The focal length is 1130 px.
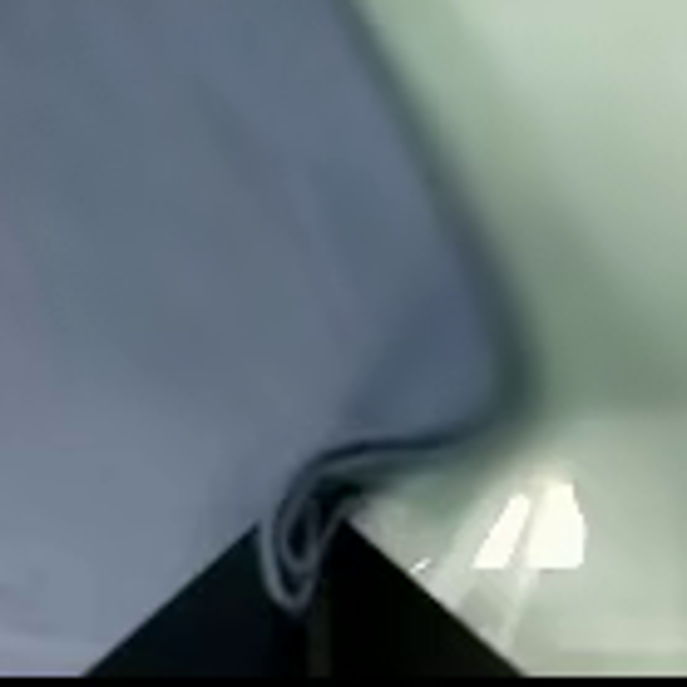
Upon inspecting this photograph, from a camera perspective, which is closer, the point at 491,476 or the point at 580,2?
the point at 580,2

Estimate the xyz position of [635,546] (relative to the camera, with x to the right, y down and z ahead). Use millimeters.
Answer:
(44, 30, 172)

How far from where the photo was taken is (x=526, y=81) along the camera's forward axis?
0.458 feet

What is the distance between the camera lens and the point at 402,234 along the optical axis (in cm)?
16.2

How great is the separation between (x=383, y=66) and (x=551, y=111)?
0.93 inches

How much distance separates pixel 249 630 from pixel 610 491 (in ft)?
0.194

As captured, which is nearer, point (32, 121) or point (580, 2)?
point (580, 2)

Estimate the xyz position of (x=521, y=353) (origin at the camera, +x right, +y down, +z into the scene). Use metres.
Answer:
(0.025, 0.001, 0.164)

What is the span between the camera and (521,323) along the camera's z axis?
16.1cm

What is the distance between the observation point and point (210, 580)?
6.33 inches

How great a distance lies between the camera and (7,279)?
0.205m

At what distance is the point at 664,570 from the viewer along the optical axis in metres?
0.172

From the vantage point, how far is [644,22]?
0.413ft

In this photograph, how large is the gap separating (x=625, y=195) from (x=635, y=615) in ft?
0.237

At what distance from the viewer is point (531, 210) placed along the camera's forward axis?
150 millimetres

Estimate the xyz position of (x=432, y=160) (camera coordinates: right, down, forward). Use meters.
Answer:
(0.012, -0.025, 0.154)

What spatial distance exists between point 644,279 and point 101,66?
0.087m

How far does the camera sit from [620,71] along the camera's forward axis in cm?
13.1

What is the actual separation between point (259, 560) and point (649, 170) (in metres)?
0.080
